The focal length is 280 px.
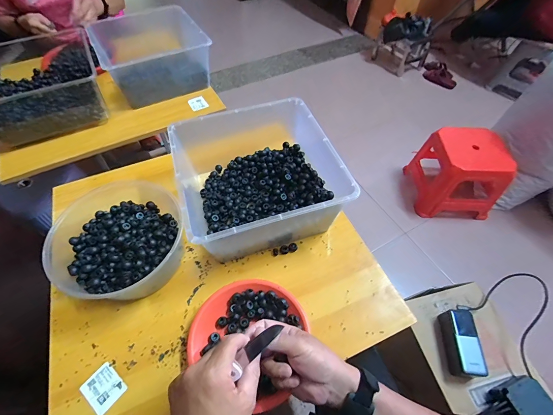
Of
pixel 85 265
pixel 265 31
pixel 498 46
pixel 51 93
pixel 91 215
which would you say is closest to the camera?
pixel 85 265

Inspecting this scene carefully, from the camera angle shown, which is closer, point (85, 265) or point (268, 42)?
point (85, 265)

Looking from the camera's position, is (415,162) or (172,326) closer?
(172,326)

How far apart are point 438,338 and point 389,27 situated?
153.6 centimetres

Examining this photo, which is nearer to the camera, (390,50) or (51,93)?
(51,93)

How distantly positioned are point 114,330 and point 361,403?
0.418 meters

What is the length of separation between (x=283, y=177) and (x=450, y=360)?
55.3 centimetres

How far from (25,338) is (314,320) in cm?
57.6

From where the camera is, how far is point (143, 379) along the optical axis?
17.86 inches

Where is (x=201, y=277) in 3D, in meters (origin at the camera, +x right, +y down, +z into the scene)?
(-0.146, 0.136, 0.551)

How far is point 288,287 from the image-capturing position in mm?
535

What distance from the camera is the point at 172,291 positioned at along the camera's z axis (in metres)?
0.537

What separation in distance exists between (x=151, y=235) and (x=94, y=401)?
0.878 feet

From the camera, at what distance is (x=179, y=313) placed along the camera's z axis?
513mm

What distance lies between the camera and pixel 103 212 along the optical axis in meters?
0.567

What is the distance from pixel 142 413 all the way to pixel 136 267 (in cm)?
22.2

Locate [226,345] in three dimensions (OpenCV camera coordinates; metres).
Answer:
(-0.057, 0.159, 0.328)

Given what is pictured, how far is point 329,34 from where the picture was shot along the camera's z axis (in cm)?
189.8

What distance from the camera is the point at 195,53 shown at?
0.786 m

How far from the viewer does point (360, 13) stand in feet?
5.775

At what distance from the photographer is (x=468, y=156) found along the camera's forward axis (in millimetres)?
997

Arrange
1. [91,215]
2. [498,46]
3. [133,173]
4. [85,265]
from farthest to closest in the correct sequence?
1. [498,46]
2. [133,173]
3. [91,215]
4. [85,265]

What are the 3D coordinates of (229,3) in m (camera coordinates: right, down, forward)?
(-0.368, -1.613, 2.244)
